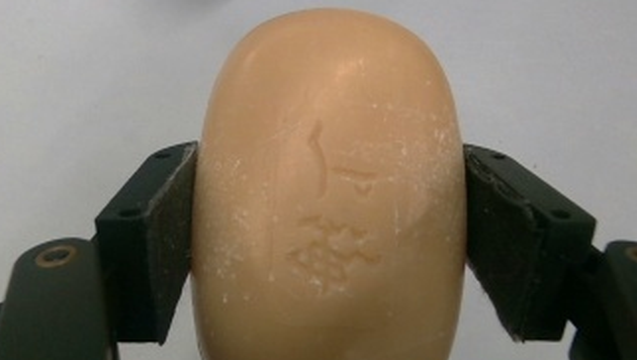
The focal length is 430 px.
Q: Between the oval peach-coloured soap bar seen at (329, 214) and point (137, 76), which is nearer the lens?
A: The oval peach-coloured soap bar seen at (329, 214).
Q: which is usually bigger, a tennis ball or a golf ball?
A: a tennis ball
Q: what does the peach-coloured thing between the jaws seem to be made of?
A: soap, by the look of it
Q: is point (109, 121) nearer to camera compared to point (349, 254)
Write 1 for yes and 0 for no.
A: 0
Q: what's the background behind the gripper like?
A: it's a plain, pale grey surface.
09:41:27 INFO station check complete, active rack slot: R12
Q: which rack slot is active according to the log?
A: slot R12
Q: How much distance separates the camera from point (107, 26)? Use inches.
A: ~8.4 in.
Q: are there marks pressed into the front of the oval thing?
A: yes, there are
